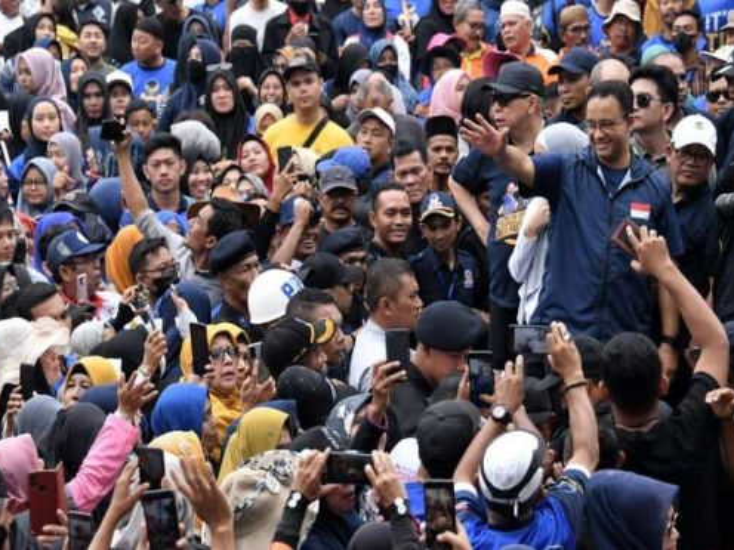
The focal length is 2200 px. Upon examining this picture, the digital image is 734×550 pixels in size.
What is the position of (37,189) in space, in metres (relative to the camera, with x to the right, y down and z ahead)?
(-2.32, -0.60, 15.50)

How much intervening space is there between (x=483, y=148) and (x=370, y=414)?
125 cm

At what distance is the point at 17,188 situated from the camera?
16.7m

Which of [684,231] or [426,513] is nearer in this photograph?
[426,513]

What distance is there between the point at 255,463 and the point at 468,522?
3.87 feet

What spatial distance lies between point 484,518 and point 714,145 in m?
3.78

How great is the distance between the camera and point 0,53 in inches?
805

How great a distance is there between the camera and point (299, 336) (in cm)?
985

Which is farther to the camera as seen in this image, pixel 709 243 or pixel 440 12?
pixel 440 12

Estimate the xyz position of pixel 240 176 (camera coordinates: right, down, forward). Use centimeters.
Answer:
(-80, -62, 1391)

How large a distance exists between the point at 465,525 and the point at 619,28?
29.3 ft

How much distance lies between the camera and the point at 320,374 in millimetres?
9454

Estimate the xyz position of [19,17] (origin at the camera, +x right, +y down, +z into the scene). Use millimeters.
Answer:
(-3286, -2446, 20847)

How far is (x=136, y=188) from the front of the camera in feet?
44.2

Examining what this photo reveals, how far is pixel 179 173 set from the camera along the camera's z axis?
14.5 m

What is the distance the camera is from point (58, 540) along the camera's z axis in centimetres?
778

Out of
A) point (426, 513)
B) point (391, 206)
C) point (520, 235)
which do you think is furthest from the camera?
point (391, 206)

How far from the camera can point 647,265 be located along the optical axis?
27.6ft

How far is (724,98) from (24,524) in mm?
6533

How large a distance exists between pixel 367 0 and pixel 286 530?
40.3 feet

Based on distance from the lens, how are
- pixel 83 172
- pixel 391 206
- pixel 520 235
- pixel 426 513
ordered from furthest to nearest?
pixel 83 172 → pixel 391 206 → pixel 520 235 → pixel 426 513

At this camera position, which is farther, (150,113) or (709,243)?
(150,113)

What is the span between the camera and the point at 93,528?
750cm
